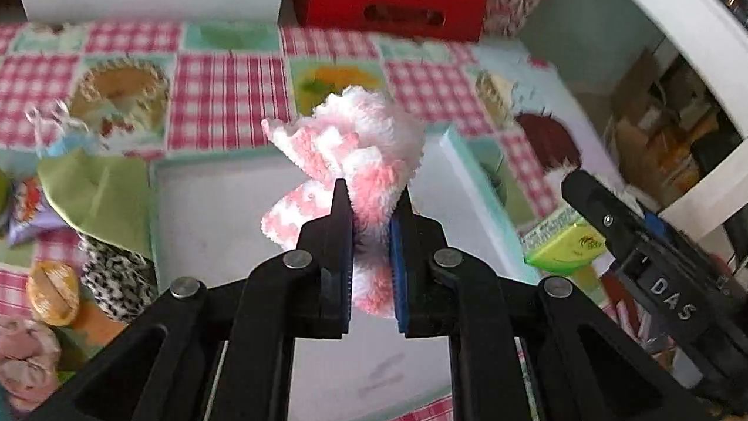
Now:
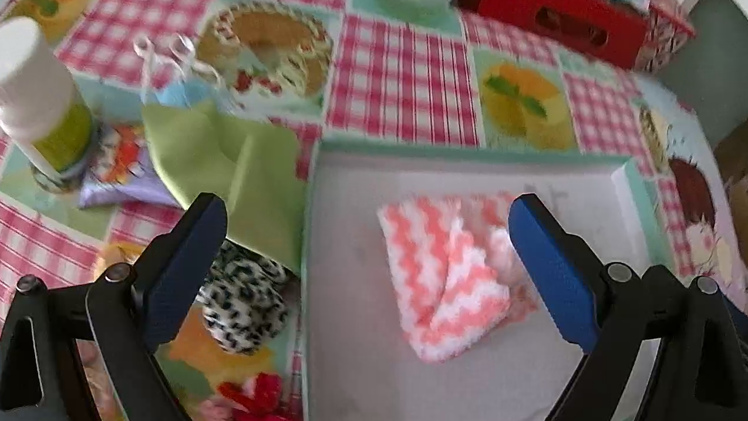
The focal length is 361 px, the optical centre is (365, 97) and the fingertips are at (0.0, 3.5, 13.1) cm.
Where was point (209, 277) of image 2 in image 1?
[91, 268]
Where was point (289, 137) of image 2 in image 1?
[138, 163]
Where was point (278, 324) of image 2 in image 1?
[146, 299]
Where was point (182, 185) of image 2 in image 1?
[65, 209]
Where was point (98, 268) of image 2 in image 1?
[31, 286]
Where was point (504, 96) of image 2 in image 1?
[319, 94]
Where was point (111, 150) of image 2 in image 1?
[22, 197]
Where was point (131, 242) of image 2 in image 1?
[48, 263]
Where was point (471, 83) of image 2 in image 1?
[287, 90]
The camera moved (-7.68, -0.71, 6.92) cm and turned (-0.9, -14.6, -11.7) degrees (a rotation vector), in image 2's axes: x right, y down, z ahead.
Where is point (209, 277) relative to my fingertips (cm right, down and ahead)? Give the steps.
In image 1: (91, 268)
Lens distortion: too large to triangulate
Depth ≈ 13.9 cm
Right of the camera ≈ -7.1 cm
Down from the camera ≈ 8.2 cm
From the fingertips = (right, down, depth) − fingertips = (-7.1, 8.2, 13.9) − (0.0, 3.5, 13.1) = (-7.1, 4.7, 0.8) cm
Between the fingers? no
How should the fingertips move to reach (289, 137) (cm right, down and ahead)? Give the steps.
In image 1: (138, 163)
Lens distortion: too large to triangulate
Depth ≈ 22.4 cm
Right of the camera = (x − centre x) × depth / focal length = (289 − 365) × 22.4 / 361 = -4.7 cm
Down from the camera = (y − centre y) × depth / focal length = (137 − 97) × 22.4 / 361 = 2.5 cm
From the fingertips = (right, down, depth) − fingertips = (-4.7, 2.5, 22.4) − (0.0, 3.5, 13.1) = (-4.7, -1.0, 9.3) cm
Between the fingers? no
